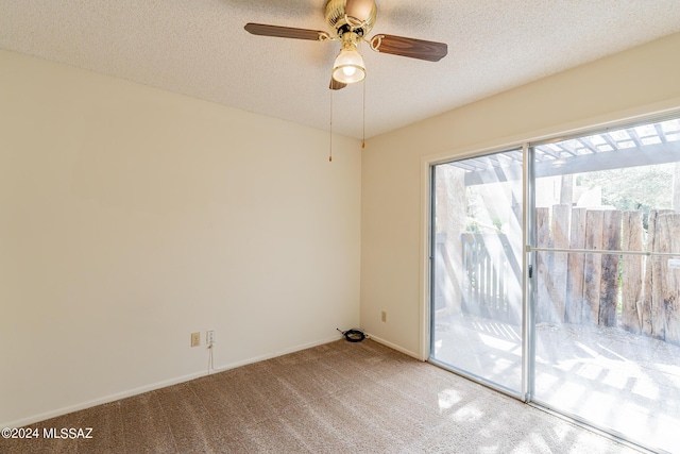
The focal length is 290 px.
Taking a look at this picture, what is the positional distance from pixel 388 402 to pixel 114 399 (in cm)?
213

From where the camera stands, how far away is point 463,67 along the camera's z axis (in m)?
2.10

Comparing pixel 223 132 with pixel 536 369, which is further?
pixel 223 132

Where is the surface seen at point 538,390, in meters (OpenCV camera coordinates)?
(1.56, 1.29, 2.31)

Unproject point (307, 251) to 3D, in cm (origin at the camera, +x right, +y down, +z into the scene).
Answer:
(-37, 28, 336)

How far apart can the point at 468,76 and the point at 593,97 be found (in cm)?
83

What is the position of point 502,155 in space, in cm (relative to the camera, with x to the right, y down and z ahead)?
(142, -63, 258)

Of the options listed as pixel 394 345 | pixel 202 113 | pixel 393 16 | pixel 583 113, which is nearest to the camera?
pixel 393 16

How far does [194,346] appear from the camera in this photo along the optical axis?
2.63 meters

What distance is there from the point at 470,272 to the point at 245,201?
2.29 m

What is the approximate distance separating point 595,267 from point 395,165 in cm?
202

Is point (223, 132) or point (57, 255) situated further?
point (223, 132)

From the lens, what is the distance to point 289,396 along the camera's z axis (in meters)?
2.38

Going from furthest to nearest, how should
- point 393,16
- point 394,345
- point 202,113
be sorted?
point 394,345
point 202,113
point 393,16

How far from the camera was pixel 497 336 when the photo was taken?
261 cm

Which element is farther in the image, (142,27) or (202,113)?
(202,113)

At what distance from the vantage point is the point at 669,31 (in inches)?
67.1

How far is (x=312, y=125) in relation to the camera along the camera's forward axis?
11.0ft

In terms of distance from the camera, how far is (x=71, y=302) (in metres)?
2.14

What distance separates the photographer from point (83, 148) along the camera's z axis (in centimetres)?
219

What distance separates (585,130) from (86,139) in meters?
3.63

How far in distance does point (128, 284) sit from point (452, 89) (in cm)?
307

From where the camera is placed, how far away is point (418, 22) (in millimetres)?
1676
